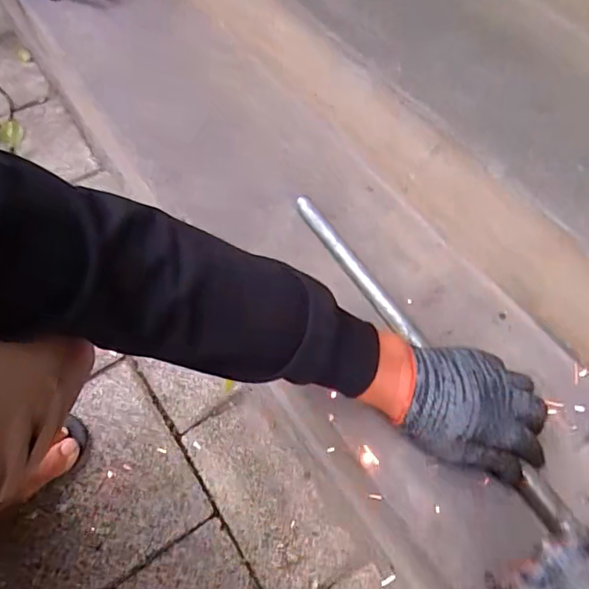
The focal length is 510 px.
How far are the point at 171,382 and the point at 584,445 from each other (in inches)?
20.03

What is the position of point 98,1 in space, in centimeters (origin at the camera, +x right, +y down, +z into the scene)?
(-32.9, -49.5, 84.4)

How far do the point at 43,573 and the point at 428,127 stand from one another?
26.59 inches

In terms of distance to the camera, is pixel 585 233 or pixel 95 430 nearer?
pixel 585 233

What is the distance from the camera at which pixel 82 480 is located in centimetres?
66.4

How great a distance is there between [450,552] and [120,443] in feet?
1.396

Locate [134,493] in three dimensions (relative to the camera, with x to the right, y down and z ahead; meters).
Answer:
(-0.198, 0.246, 0.660)

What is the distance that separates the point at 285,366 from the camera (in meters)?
0.408

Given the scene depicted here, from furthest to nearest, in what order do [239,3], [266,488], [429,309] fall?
[239,3]
[266,488]
[429,309]

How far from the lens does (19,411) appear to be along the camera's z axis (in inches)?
13.15

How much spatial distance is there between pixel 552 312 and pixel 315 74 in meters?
0.434

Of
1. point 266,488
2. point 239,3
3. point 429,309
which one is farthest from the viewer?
point 239,3

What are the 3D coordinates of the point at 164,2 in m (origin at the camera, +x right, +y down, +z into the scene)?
(-0.222, -0.499, 0.854)

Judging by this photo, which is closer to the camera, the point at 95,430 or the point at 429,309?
the point at 429,309

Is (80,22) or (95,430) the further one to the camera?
(80,22)

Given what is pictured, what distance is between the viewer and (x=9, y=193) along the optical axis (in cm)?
28.0

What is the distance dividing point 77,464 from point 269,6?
669 mm

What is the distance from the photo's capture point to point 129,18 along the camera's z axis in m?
0.833

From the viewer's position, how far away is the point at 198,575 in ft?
2.026

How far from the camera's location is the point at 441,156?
22.64 inches

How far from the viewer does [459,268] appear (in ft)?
2.004

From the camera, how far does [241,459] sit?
68.1 cm

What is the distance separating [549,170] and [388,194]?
0.197 m
